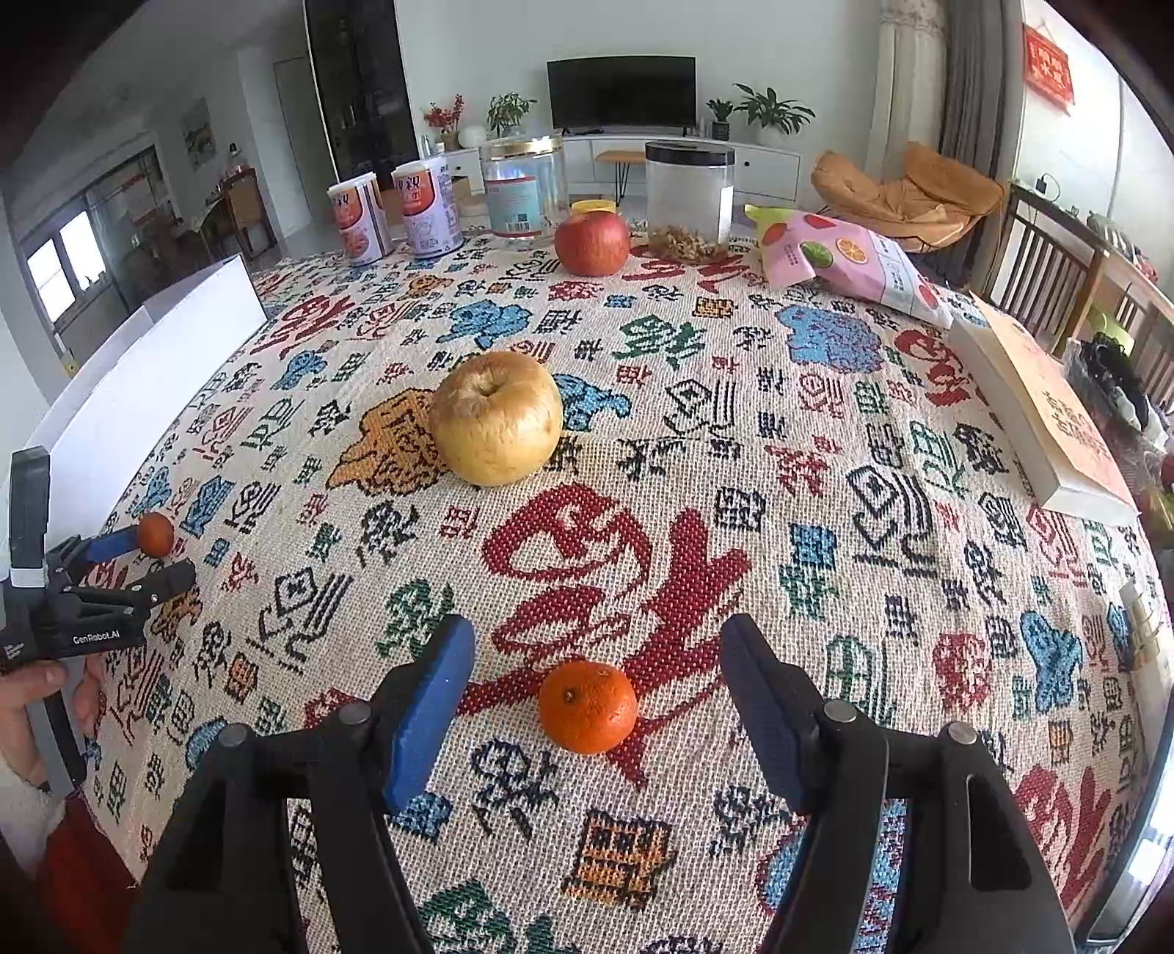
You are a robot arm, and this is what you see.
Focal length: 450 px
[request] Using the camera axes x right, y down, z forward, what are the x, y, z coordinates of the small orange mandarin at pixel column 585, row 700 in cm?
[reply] (-0.3, 6.2, 13.5)
